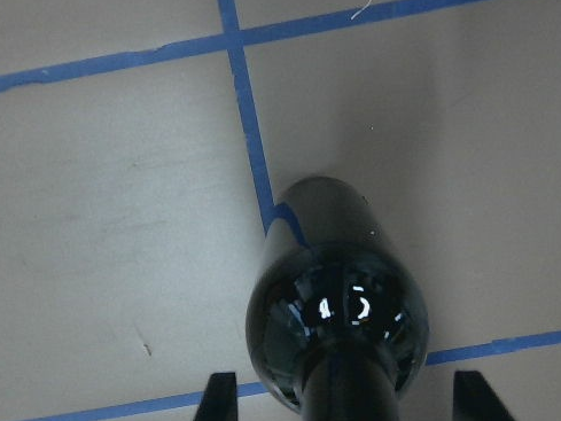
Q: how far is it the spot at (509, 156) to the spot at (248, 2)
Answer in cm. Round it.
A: 19 centimeters
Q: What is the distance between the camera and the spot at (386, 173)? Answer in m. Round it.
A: 0.34 meters
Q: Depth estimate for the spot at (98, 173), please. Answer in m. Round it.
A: 0.35 meters
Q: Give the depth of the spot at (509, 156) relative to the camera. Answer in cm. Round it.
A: 34 centimeters
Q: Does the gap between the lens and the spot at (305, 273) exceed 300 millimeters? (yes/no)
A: no
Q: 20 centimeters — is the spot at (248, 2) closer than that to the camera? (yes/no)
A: no
